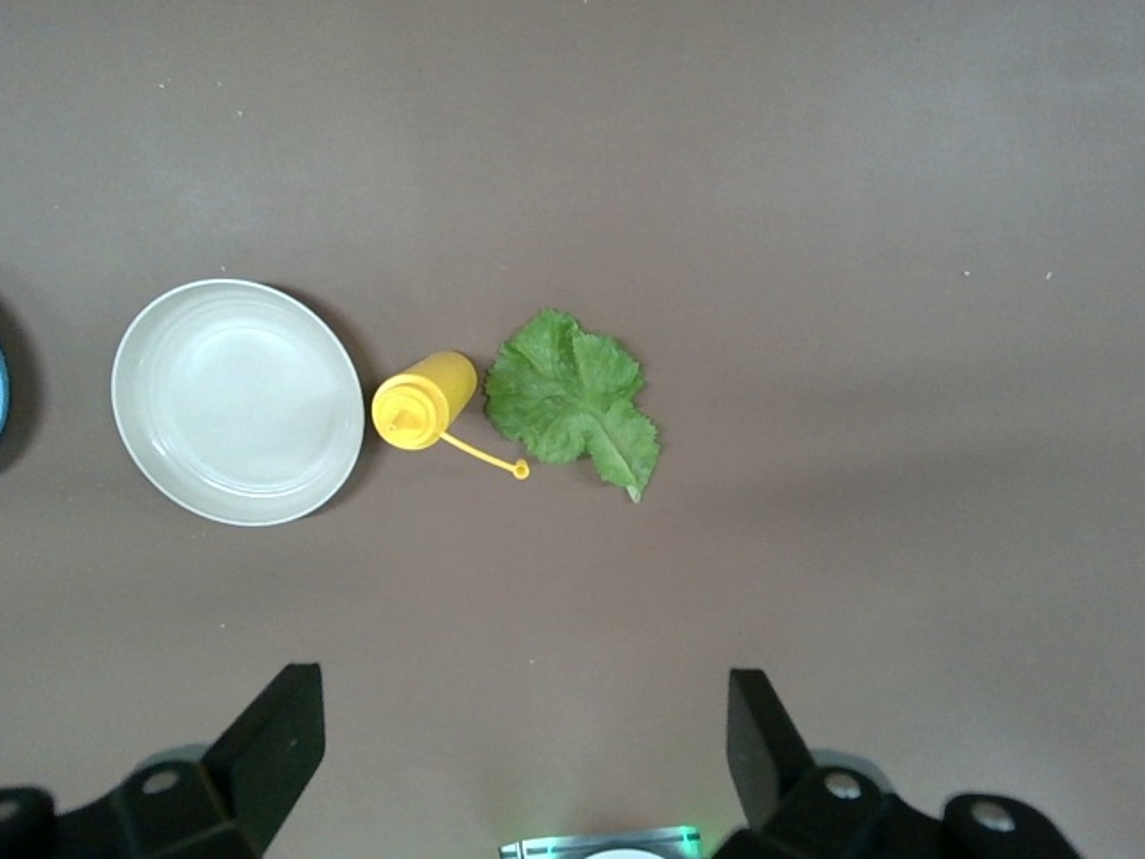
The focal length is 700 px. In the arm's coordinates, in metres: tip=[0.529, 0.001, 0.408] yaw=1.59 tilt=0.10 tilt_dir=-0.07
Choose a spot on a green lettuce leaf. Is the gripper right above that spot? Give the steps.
Green lettuce leaf: pixel (562, 385)
Where the gripper would land: (562, 400)
Error right in the image ≈ 0.001 m
Error up in the image ≈ 0.011 m
Image right, in the arm's axes = (cos(yaw), sin(yaw)) = (cos(1.59), sin(1.59)) = (-0.019, 1.000)
Image up, in the arm's axes = (-sin(yaw), cos(yaw)) = (-1.000, -0.019)
Move = error right × image right + error up × image up = 0.001 × (-0.019, 1.000) + 0.011 × (-1.000, -0.019) = (-0.011, 0.001) m
New position = tip + move = (0.529, 0.001) + (-0.011, 0.001) = (0.518, 0.002) m
Distance to move = √((-0.011)² + 0.001²) = 0.011 m
Lined up (within 0.02 m)? 0.011 < 0.02, so yes
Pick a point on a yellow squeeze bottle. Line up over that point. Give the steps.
Yellow squeeze bottle: pixel (419, 401)
Where the gripper would land: (562, 400)
Error right in the image ≈ -0.082 m
Error up in the image ≈ 0.024 m
Image right, in the arm's axes = (cos(yaw), sin(yaw)) = (cos(1.59), sin(1.59)) = (-0.019, 1.000)
Image up, in the arm's axes = (-sin(yaw), cos(yaw)) = (-1.000, -0.019)
Move = error right × image right + error up × image up = -0.082 × (-0.019, 1.000) + 0.024 × (-1.000, -0.019) = (-0.022, -0.082) m
New position = tip + move = (0.529, 0.001) + (-0.022, -0.082) = (0.507, -0.081) m
Distance to move = √((-0.022)² + (-0.082)²) = 0.085 m
Lined up already (within 0.02 m)? 0.085 ≥ 0.02, so no
